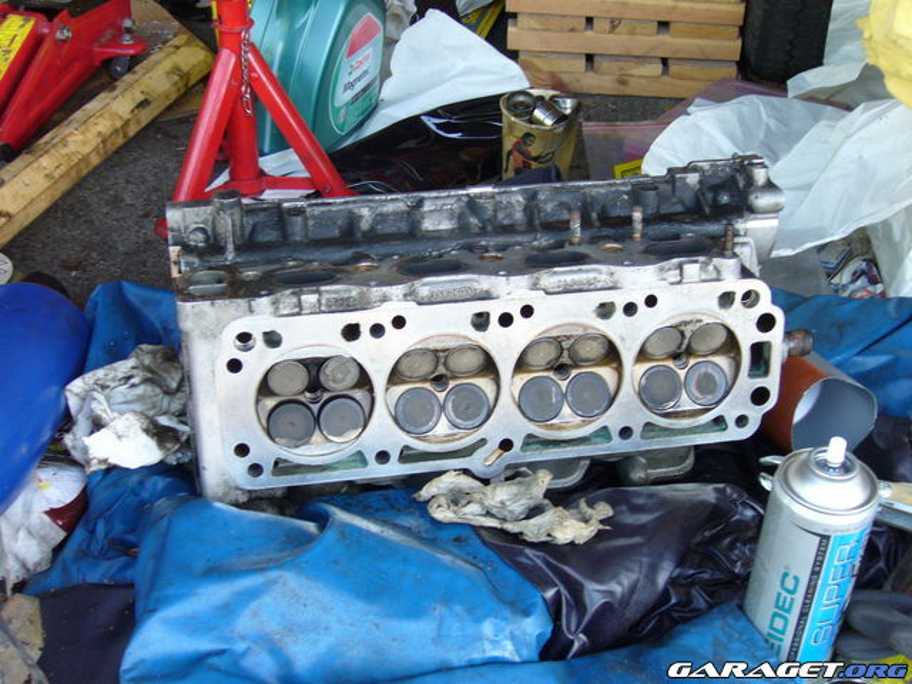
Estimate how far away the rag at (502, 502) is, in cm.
96.0
